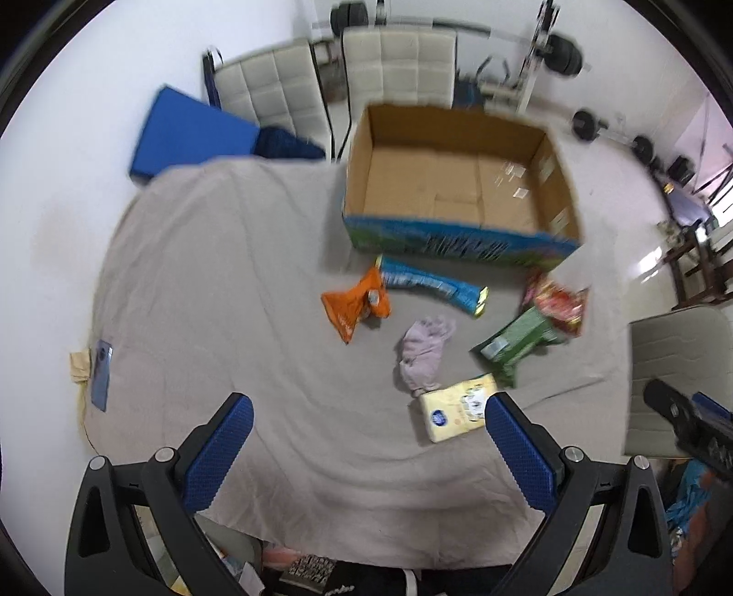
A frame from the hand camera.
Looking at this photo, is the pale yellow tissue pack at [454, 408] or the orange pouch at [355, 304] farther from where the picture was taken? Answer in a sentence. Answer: That would be the orange pouch.
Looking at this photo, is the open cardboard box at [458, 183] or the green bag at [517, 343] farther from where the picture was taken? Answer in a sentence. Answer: That would be the open cardboard box.
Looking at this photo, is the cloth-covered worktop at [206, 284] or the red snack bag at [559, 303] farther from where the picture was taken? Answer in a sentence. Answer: That would be the cloth-covered worktop.
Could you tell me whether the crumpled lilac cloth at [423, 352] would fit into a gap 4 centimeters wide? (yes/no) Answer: No
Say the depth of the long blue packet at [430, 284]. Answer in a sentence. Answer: I'd estimate 39.0 centimeters.
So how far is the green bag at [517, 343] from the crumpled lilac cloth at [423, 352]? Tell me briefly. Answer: Best guess: 12.6 centimeters.
